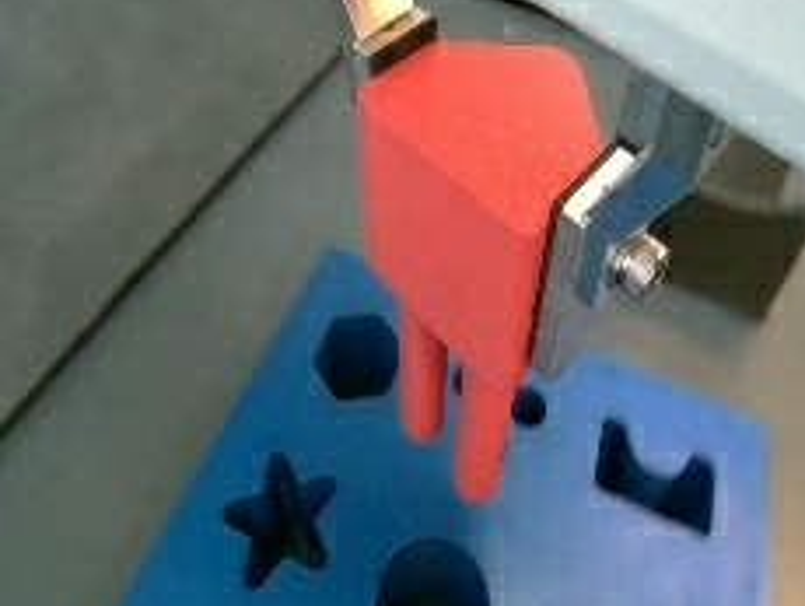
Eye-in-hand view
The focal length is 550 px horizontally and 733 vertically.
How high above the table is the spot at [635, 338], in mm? 0 mm
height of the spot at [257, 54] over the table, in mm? 36 mm
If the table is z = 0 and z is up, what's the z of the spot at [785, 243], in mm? 47 mm
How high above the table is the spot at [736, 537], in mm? 50 mm
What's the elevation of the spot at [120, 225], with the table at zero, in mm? 22 mm
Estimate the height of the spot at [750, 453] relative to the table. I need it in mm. 49 mm
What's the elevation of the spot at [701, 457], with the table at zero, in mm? 49 mm
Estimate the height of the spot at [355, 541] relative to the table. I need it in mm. 50 mm
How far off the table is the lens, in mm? 253 mm
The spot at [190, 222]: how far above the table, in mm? 0 mm
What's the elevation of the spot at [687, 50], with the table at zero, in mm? 220 mm
